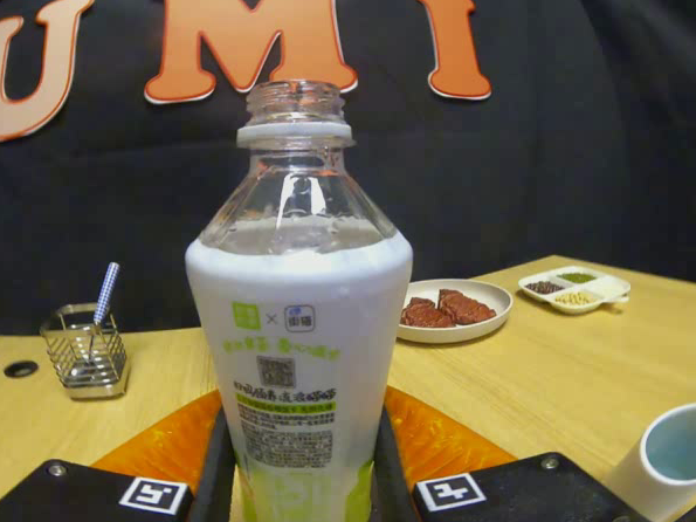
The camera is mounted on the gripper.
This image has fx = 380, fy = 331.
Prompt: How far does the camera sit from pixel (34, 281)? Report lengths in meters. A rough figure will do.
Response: about 0.47 m

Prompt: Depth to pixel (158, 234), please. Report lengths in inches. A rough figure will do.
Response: about 21 in

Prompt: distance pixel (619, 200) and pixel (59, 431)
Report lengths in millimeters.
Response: about 1261 mm

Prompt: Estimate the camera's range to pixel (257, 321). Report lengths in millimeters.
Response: about 81 mm

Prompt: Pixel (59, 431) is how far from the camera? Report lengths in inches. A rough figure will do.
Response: about 10 in

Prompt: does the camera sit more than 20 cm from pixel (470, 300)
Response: yes

